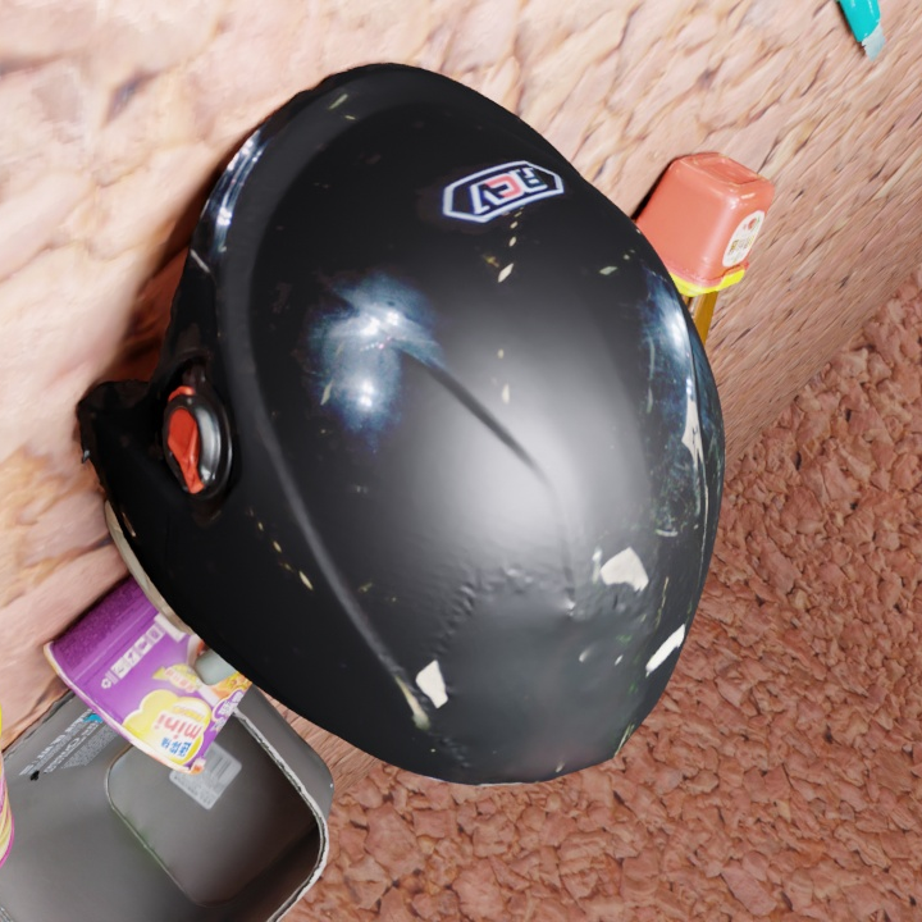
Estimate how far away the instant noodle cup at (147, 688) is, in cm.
66.7
